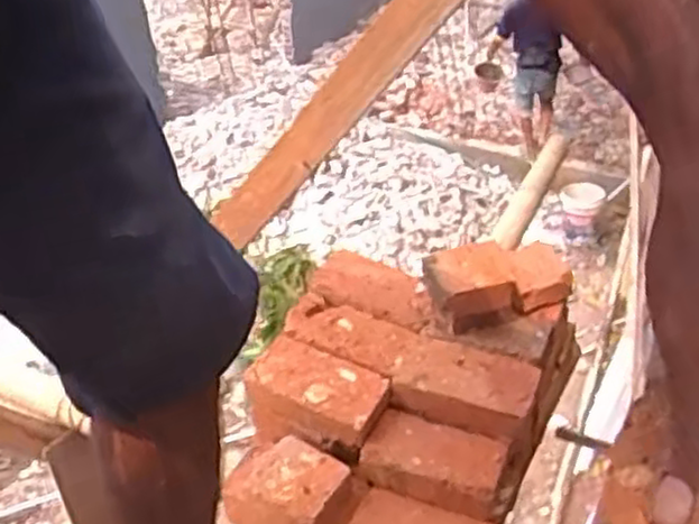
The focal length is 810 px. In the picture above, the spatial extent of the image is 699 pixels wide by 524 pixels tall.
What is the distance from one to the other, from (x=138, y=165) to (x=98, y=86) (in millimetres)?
54

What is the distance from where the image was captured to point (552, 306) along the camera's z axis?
3.261 ft

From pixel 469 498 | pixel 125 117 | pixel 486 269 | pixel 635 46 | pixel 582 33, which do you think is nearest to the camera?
pixel 635 46

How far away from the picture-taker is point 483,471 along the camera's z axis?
2.902 feet

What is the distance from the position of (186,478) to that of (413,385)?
31.9cm

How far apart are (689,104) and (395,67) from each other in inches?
26.14

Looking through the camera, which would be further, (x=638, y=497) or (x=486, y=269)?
(x=486, y=269)

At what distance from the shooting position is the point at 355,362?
3.146ft

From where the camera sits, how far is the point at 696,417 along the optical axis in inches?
9.65

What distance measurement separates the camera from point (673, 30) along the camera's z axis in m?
0.268

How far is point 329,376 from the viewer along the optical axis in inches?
37.31

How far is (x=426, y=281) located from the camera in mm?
993

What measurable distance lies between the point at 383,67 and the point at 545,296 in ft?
1.137

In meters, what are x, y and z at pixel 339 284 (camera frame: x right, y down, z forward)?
(-0.012, 0.029, 1.050)

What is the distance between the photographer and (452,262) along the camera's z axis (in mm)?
959

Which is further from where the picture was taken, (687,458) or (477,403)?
(477,403)

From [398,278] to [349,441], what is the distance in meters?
0.226

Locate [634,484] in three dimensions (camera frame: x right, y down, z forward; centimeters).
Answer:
(9.5, 7.5, 26.3)

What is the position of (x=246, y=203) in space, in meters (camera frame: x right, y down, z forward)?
(-0.133, -0.077, 1.078)

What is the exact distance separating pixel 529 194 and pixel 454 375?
0.751m

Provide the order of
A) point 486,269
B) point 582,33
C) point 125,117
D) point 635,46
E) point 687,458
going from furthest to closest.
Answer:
point 486,269 > point 125,117 > point 582,33 > point 635,46 > point 687,458

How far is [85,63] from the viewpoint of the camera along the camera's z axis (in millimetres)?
516

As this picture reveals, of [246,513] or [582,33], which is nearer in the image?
[582,33]
